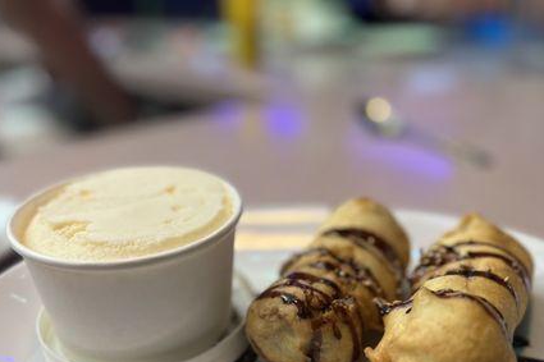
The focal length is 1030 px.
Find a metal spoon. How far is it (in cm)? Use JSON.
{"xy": [407, 132], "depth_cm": 88.2}
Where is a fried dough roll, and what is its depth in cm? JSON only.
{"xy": [457, 325], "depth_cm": 38.7}
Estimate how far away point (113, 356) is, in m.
0.438
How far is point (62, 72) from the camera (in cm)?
112.6
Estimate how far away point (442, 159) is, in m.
0.803
